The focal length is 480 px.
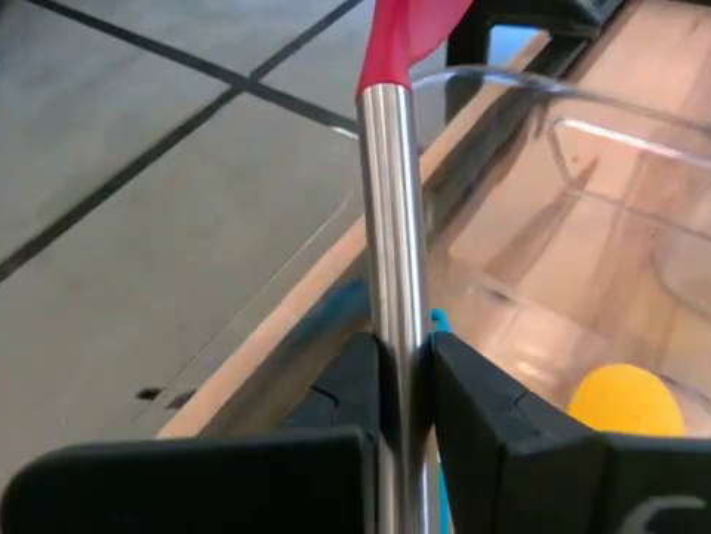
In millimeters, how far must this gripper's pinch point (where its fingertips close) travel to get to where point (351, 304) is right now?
109

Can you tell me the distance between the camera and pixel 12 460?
1.117 m

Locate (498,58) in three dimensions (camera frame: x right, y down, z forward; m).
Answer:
(0.101, -0.147, 0.335)

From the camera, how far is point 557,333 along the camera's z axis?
20.9 cm

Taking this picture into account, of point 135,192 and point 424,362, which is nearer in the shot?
point 424,362

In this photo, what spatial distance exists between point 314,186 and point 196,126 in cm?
57.7

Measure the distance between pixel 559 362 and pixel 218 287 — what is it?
3.987 feet

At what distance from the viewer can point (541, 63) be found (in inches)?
11.86

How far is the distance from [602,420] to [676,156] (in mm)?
164

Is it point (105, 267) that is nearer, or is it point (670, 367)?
point (670, 367)

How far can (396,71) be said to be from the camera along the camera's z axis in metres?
0.105

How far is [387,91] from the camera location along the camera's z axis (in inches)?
4.09

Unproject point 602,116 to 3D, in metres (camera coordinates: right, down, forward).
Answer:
(0.147, -0.089, 0.281)

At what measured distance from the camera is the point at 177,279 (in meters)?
1.358

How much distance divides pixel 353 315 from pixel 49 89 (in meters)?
2.337

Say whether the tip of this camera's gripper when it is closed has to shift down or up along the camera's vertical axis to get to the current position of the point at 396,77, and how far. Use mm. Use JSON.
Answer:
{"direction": "up", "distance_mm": 61}

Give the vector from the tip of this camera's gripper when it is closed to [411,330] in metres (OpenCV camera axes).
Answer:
(-0.002, -0.008, -0.013)

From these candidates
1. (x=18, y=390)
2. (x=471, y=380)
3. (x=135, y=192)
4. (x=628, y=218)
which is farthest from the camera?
(x=135, y=192)

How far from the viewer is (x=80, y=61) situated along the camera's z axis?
2.126m

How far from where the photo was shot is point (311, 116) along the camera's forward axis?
1.701 meters

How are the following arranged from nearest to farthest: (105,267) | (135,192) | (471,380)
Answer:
(471,380) → (105,267) → (135,192)

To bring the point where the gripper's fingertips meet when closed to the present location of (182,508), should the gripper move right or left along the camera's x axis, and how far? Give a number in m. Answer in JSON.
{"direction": "left", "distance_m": 0.026}

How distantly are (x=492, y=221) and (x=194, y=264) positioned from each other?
1251 mm

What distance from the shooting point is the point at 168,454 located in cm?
3.6

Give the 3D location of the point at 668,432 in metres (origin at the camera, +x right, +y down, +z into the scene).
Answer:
(0.117, 0.062, 0.174)

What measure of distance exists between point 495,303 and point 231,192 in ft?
4.627

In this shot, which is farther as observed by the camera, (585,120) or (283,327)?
(585,120)
